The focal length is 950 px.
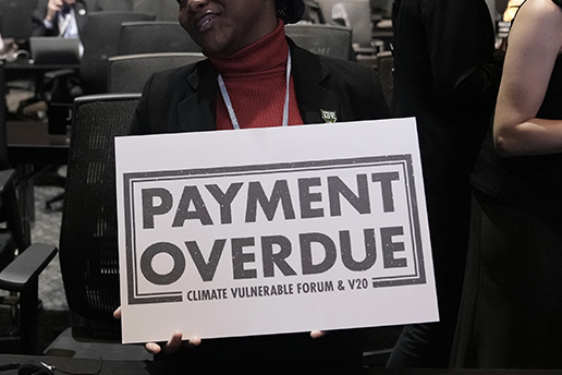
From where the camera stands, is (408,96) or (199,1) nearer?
(199,1)

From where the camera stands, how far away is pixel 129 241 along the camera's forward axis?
132 centimetres

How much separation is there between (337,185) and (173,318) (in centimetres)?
29

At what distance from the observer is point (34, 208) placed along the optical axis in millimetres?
5002

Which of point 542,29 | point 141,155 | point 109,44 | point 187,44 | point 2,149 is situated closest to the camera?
point 141,155

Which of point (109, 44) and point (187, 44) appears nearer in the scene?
point (187, 44)

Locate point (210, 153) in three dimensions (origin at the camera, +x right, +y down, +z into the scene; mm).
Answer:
(-99, -48, 1333)

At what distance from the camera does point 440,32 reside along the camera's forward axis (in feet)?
8.18

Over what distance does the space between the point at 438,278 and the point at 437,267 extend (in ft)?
0.13

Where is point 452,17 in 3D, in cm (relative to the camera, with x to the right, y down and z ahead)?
(44, -43, 248)

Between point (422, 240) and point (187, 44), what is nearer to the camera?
point (422, 240)

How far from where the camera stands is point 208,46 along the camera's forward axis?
4.99 feet

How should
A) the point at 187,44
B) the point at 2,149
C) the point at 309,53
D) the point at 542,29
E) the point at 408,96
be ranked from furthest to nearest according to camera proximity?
the point at 187,44 → the point at 2,149 → the point at 408,96 → the point at 542,29 → the point at 309,53

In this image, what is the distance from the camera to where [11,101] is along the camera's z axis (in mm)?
8020

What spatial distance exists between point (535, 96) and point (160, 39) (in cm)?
231

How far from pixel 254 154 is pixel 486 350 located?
3.74 feet

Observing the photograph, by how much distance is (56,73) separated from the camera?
5.52 metres

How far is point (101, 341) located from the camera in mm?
2285

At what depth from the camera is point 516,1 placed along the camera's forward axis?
293cm

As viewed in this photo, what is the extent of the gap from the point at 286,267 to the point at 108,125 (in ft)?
3.46

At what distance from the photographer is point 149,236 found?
4.31 feet

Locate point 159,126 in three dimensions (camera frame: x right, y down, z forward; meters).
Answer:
(-0.21, -0.10, 1.60)

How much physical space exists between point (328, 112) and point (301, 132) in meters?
0.23
